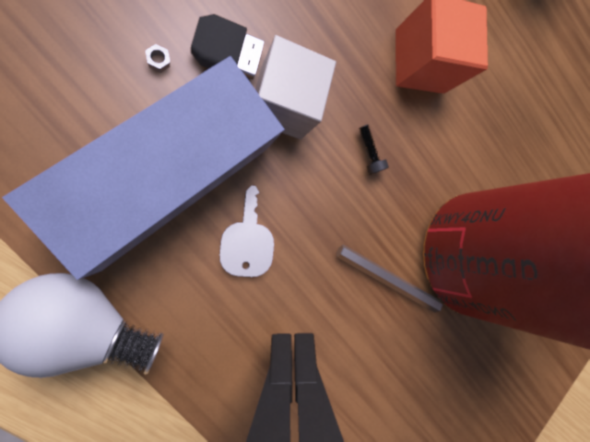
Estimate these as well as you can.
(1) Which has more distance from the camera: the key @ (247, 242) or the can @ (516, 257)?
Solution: key
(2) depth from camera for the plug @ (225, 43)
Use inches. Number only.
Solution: 6.4
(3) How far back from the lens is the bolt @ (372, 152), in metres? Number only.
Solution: 0.186
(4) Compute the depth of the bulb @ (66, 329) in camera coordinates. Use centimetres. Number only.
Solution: 11.7
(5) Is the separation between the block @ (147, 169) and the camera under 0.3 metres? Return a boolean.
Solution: true
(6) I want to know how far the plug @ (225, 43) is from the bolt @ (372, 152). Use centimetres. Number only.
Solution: 9.2
